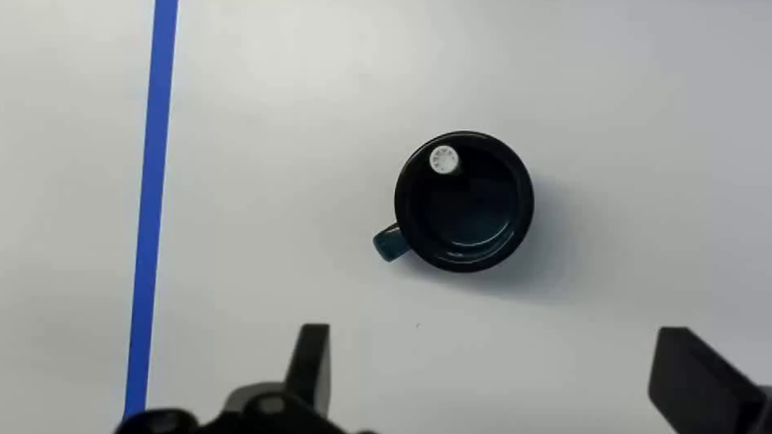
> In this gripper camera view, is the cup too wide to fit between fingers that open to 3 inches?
yep
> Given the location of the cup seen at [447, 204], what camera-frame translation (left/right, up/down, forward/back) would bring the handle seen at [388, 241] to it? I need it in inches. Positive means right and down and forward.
(2.0, -1.4, 2.0)
